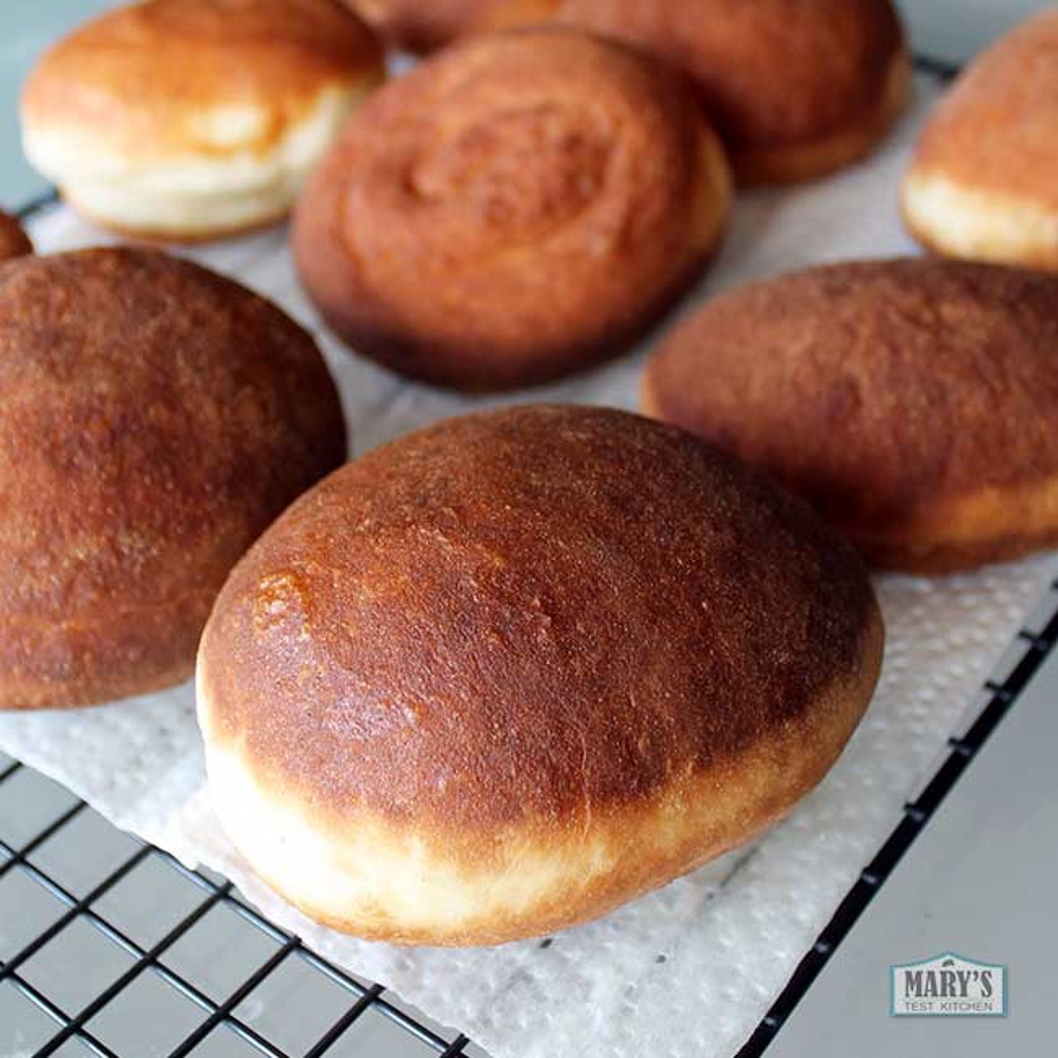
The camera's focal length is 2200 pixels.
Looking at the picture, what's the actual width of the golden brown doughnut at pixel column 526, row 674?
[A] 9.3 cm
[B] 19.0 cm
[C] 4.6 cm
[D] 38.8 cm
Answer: [A]
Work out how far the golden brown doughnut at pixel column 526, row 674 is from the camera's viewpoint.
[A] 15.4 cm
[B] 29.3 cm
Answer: [B]
